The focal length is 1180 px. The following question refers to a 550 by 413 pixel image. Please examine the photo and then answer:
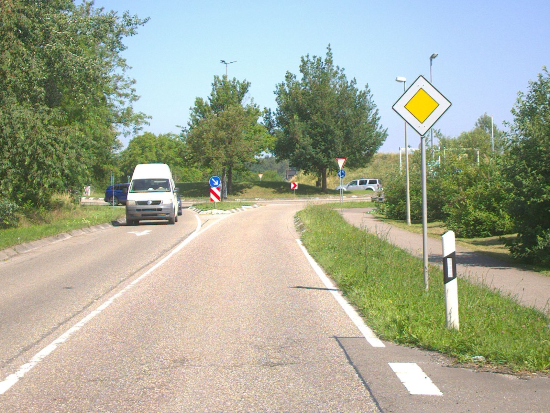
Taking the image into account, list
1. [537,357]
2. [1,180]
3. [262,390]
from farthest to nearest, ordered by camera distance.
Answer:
[1,180] > [537,357] > [262,390]

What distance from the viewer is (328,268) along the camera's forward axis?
67.7 feet

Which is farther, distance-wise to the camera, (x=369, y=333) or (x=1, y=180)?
(x=1, y=180)

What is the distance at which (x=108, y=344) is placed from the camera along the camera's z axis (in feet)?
36.6

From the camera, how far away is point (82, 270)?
65.2 ft

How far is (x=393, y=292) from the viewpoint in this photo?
45.5 feet

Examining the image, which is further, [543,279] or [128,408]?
[543,279]

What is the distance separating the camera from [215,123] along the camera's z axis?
75971 mm

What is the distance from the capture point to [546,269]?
71.6ft

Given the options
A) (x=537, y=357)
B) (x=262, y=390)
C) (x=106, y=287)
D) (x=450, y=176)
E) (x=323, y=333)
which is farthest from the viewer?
(x=450, y=176)

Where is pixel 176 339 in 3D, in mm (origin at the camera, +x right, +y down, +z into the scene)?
(-955, 1273, 11368)

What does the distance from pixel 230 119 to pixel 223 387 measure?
67.6 meters

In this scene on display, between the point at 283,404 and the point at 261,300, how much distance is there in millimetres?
6884

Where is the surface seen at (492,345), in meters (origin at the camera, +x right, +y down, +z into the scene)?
(1.87, 1.18, 10.18)

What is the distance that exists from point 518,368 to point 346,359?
1.49 meters

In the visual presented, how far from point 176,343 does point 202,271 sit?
8761 mm

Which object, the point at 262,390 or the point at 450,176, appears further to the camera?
the point at 450,176

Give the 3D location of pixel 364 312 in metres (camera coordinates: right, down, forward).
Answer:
(1.05, 1.23, 13.74)

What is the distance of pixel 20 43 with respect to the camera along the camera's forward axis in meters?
39.2

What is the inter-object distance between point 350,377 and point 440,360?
4.13 ft

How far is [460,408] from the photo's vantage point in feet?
26.4

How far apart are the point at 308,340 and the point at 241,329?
974 mm

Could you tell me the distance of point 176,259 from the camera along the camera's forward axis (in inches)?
910
